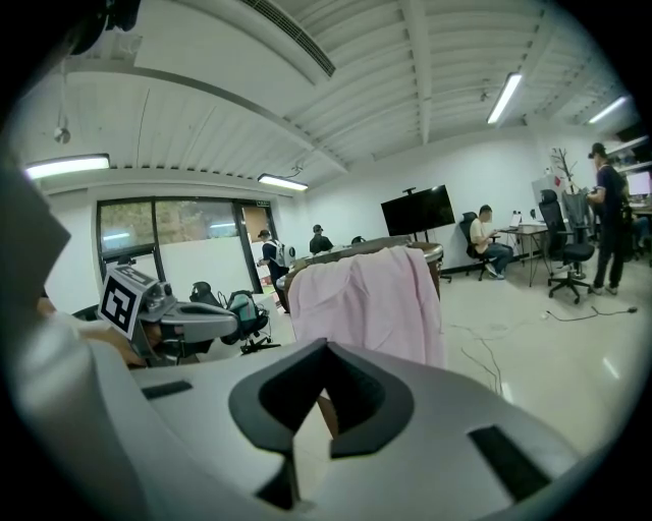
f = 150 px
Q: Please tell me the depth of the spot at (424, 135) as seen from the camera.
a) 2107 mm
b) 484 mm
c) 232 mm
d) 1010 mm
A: a
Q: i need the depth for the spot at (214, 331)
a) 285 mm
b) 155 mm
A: b
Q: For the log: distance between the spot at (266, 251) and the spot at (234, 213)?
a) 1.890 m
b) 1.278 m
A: b
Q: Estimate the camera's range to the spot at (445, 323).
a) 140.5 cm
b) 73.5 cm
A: a
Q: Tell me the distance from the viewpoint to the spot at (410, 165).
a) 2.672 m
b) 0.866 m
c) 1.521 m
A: a
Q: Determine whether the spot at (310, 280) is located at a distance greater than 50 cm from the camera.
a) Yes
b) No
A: b
